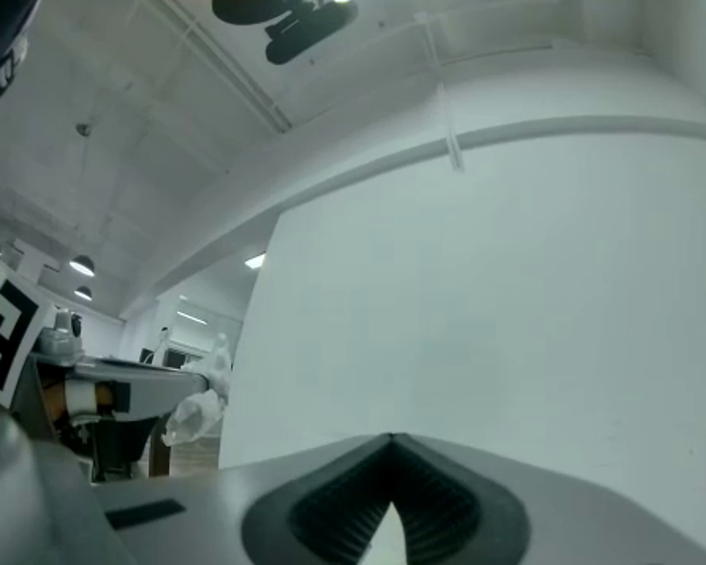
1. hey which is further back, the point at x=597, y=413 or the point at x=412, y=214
the point at x=412, y=214
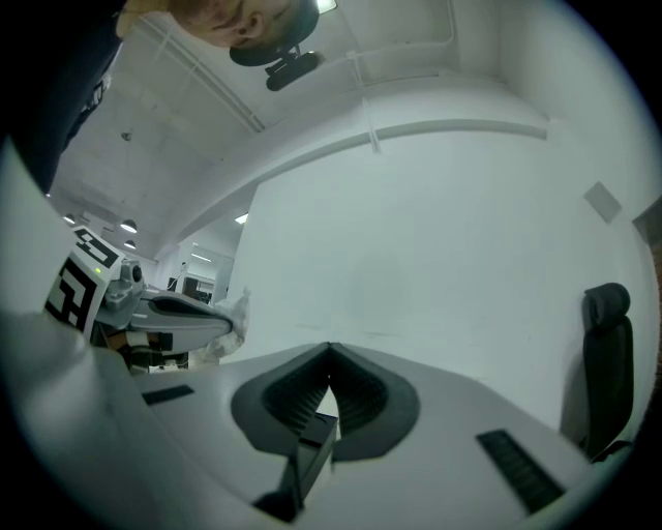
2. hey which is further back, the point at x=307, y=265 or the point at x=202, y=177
the point at x=202, y=177
